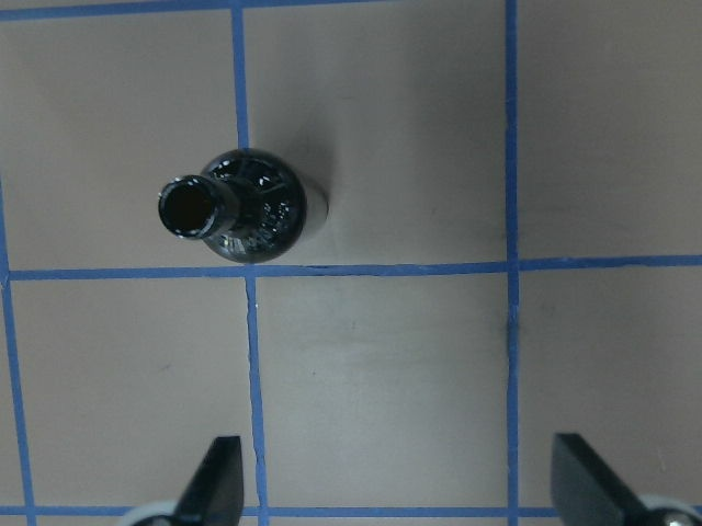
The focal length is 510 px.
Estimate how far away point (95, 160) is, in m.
0.47
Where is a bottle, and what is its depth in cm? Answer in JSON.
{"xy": [247, 205], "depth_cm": 26.1}
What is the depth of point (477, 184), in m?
0.46
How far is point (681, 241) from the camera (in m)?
0.45
